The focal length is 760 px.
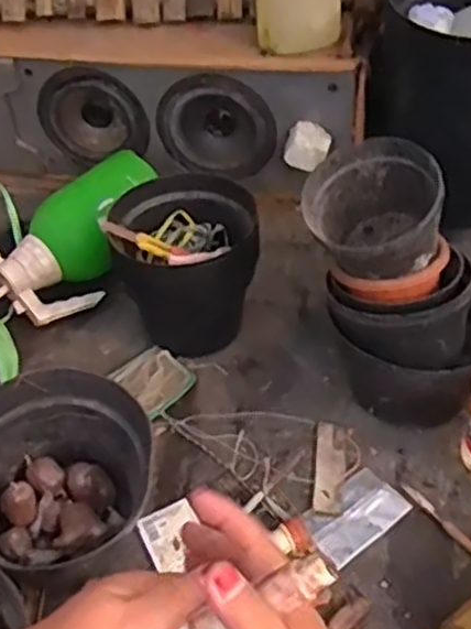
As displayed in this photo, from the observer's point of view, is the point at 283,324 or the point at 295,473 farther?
the point at 283,324

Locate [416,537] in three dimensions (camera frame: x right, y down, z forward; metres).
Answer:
(0.172, 0.212, 0.770)

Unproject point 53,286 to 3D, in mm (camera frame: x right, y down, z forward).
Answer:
(-240, -38, 987)

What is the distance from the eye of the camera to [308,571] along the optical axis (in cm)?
37.4

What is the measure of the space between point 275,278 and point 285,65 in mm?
279

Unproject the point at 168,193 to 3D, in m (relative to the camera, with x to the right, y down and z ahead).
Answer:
(-0.081, -0.148, 0.911)

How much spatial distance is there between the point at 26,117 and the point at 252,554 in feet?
2.869

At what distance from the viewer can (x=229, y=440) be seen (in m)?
0.855

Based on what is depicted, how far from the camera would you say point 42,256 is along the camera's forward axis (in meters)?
0.948

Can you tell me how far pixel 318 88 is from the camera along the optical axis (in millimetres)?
998

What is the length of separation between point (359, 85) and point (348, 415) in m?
0.423

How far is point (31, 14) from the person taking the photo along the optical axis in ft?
3.456

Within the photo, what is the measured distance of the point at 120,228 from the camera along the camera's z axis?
2.854 ft

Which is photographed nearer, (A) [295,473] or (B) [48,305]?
(A) [295,473]

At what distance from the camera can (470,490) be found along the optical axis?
2.639ft

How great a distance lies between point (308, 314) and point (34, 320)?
1.129 ft

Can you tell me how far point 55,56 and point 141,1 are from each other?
0.479 feet

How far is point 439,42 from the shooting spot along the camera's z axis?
0.891 meters

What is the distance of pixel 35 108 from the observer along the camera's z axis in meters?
1.097

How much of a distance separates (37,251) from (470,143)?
0.549 meters

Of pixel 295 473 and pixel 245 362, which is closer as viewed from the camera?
pixel 295 473
